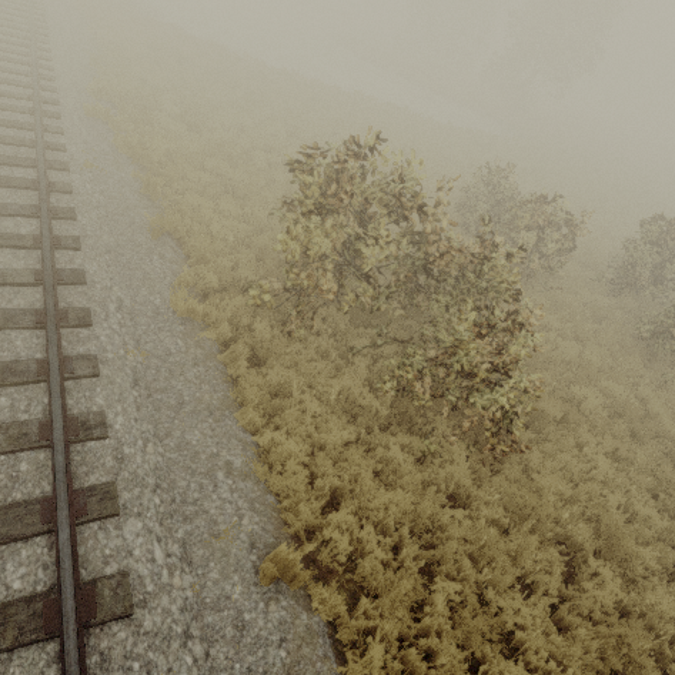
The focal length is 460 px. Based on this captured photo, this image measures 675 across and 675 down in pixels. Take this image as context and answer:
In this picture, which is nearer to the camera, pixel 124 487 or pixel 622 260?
pixel 124 487

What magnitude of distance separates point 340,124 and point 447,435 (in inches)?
655

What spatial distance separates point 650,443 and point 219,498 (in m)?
8.47

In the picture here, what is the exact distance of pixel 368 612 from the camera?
5002mm

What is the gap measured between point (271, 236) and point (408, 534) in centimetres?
723

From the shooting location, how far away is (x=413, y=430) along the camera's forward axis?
736 centimetres

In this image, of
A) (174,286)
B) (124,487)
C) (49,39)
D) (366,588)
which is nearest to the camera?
(124,487)

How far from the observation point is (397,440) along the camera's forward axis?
23.0 feet

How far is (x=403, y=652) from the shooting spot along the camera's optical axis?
470 centimetres

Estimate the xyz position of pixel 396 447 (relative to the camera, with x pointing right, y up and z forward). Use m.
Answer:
(0.88, -1.64, 6.59)

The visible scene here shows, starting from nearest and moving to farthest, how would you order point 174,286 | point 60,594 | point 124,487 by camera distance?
point 60,594, point 124,487, point 174,286

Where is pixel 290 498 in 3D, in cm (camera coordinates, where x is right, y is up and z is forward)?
(-60, -213, 585)

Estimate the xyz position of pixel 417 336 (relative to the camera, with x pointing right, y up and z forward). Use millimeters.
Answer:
(1649, -8, 9264)

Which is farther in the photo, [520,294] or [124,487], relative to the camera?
[520,294]

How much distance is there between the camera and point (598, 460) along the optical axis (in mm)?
7671

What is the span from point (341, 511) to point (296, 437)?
4.17 feet

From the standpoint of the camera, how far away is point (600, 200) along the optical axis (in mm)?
24382

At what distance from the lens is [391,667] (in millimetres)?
4549

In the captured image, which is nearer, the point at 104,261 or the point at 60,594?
the point at 60,594

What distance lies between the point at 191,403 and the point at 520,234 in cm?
944

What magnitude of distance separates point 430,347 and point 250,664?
15.8 feet

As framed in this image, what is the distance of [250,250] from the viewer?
10550mm
